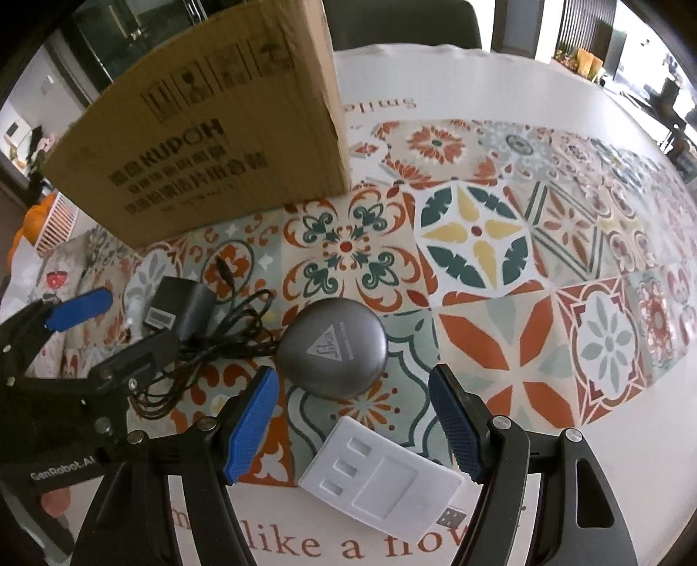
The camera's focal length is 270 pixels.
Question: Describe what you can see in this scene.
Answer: A gripper with blue pads reaches over a table covered with a colourful patterned tile design. On the table are a dark rounded object, a flat white rectangular item, a black adapter with a coiled cable and a large box. Part of a room with furniture is visible in the background.

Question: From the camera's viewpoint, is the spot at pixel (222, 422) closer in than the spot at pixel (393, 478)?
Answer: Yes

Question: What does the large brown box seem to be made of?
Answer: It seems to be made of cardboard.

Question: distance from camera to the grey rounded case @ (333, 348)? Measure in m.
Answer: 0.128

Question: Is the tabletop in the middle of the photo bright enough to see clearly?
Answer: Yes, it's well lit.

